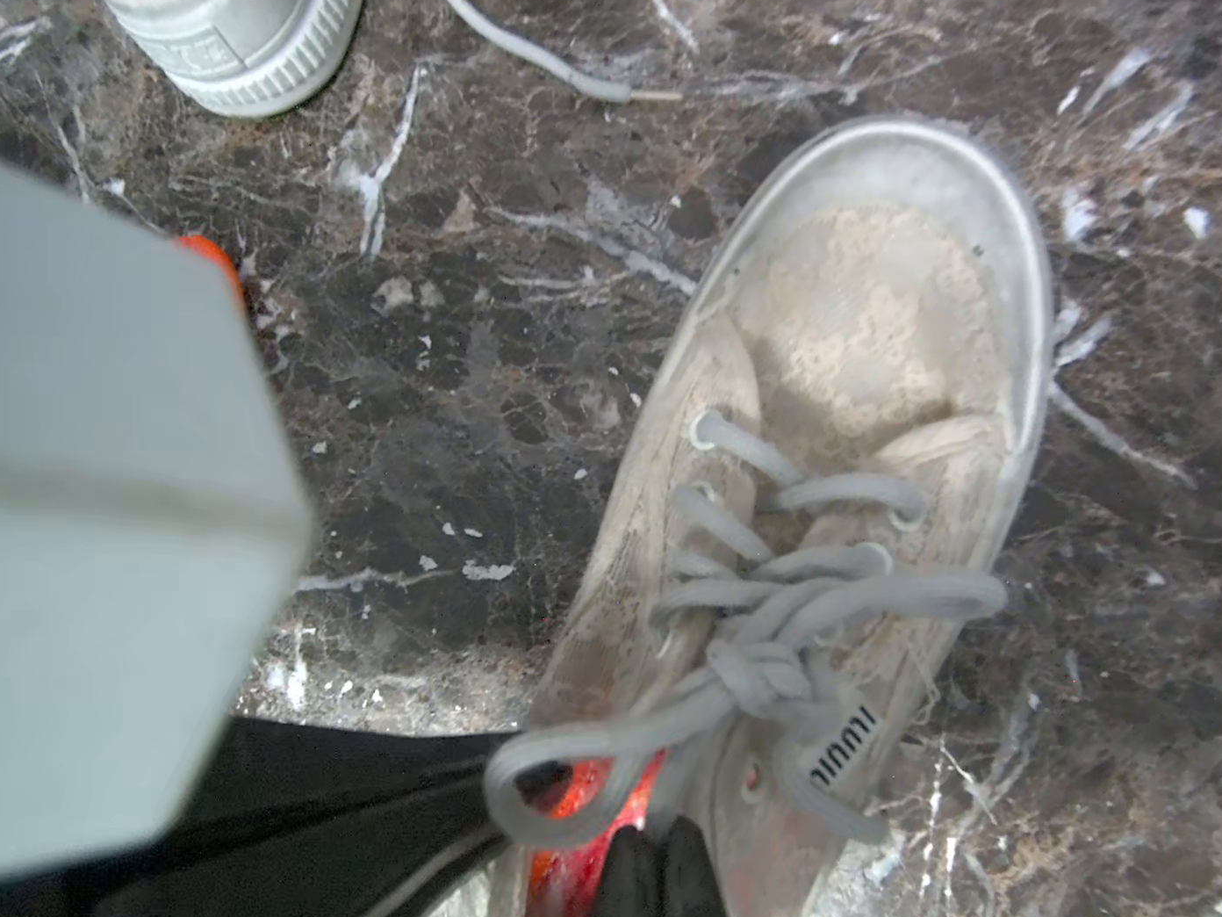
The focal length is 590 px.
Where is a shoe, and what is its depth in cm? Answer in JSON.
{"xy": [876, 285], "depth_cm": 14.1}
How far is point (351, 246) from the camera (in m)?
0.222
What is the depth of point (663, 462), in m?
0.137
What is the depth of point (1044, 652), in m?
0.166
